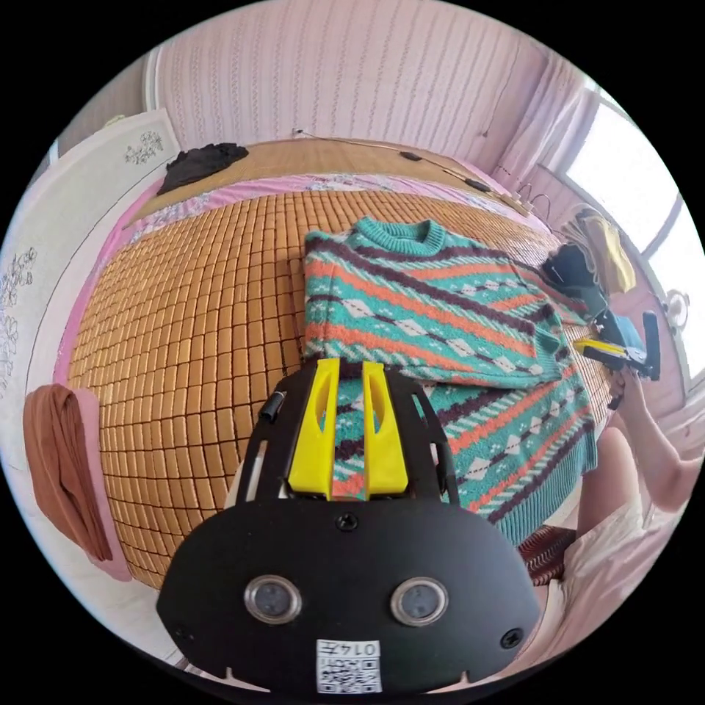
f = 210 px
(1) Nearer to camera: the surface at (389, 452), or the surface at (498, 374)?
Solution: The surface at (389, 452)
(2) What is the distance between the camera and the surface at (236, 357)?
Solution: 9.6 inches
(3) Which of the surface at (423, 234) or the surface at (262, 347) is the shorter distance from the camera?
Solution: The surface at (262, 347)
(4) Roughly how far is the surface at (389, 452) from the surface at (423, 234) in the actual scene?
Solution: 17.8 inches
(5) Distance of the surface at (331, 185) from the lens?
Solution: 18.9 inches
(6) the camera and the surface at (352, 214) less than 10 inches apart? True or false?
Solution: False
